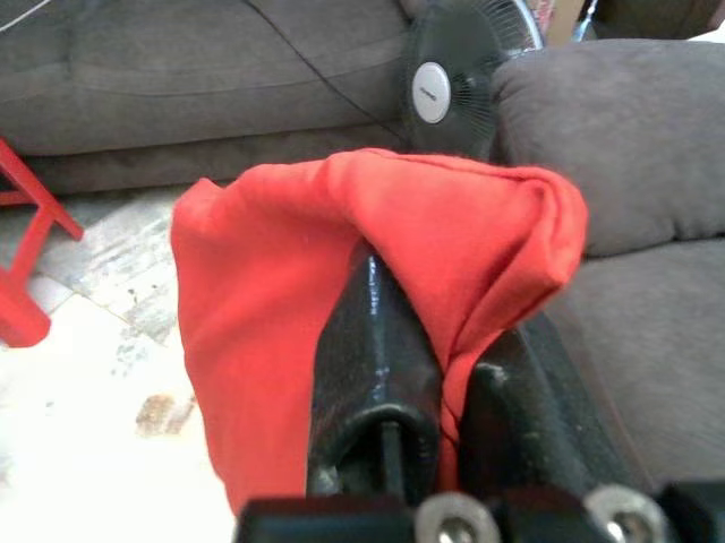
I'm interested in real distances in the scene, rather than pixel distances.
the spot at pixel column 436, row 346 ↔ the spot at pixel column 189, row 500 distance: 32.2 inches
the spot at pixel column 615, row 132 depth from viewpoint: 19.2 inches
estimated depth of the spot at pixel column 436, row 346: 2.3 inches
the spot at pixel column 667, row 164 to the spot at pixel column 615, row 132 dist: 2.6 inches
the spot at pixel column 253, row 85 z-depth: 36.3 inches
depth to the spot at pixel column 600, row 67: 20.6 inches
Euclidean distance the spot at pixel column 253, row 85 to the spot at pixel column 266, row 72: 1.5 inches
